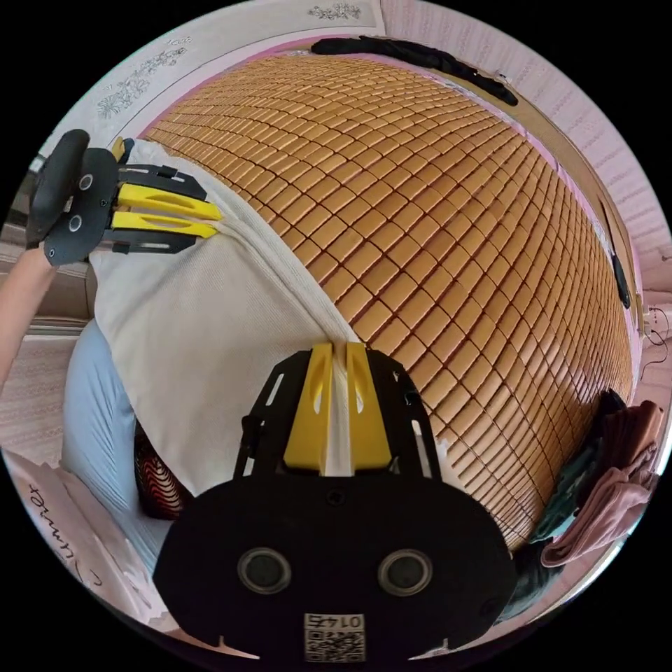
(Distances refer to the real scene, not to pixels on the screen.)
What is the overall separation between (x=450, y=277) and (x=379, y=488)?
8.76 inches

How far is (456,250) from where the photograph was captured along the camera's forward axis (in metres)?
0.20

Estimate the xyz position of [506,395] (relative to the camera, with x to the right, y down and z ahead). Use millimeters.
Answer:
(217, 65, 193)

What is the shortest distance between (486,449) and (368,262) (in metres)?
0.28

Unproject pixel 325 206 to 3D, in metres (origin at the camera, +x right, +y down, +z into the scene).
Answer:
(-0.016, -0.163, 0.200)

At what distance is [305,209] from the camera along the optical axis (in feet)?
0.66

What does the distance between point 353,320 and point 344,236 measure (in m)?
0.10

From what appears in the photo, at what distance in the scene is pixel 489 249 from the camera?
192mm

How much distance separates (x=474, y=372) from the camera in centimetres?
19.5

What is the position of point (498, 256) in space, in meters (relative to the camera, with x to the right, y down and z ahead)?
(0.210, -0.116, 0.192)

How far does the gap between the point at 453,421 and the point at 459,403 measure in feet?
0.07

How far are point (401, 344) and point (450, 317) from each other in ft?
0.22

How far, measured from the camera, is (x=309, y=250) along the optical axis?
0.20 meters

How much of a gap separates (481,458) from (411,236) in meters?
0.30

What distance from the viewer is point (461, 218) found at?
19.3cm

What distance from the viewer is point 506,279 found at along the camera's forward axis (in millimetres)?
192

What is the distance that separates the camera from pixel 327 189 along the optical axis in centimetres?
19.9

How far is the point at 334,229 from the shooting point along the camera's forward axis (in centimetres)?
20.0
